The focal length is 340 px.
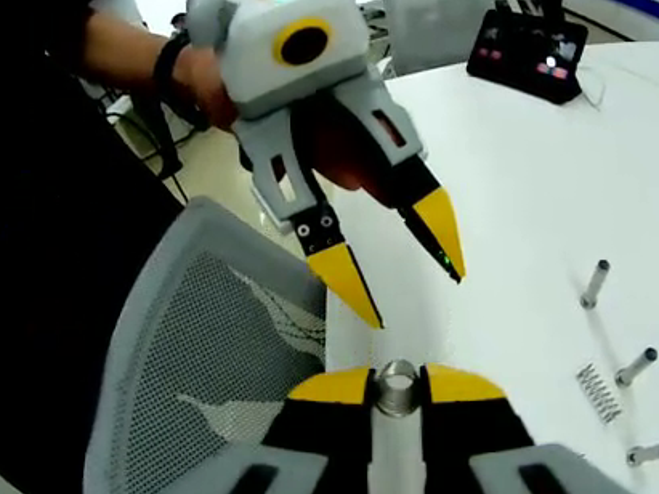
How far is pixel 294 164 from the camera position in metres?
0.167

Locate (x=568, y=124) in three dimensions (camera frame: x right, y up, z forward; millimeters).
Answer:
(334, 171, 368)

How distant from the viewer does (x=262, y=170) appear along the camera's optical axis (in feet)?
0.542

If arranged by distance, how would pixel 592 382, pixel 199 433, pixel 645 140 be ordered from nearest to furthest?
pixel 592 382 → pixel 199 433 → pixel 645 140

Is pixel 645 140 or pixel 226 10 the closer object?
pixel 226 10

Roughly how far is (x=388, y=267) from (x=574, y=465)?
0.985 feet

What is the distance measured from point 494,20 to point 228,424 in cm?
71.5

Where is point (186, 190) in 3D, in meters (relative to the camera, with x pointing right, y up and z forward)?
(-1.144, 0.412, 2.485)

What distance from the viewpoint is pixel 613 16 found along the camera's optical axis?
163.7 centimetres

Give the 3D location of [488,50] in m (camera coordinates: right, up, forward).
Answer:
(0.279, 0.360, 0.491)

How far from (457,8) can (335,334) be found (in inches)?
51.47

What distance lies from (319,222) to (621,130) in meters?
0.455

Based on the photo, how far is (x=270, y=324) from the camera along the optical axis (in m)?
0.326

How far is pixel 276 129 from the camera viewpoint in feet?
0.552

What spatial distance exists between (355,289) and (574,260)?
0.770ft

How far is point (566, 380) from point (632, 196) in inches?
9.08

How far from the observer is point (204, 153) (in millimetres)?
2841

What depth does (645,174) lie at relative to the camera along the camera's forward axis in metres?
0.265

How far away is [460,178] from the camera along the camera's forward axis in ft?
1.250

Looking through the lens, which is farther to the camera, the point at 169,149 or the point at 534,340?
the point at 169,149

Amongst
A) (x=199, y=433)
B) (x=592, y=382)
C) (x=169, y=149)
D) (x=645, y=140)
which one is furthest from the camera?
(x=169, y=149)

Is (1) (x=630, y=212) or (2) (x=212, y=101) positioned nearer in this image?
(2) (x=212, y=101)

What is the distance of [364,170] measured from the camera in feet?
0.621
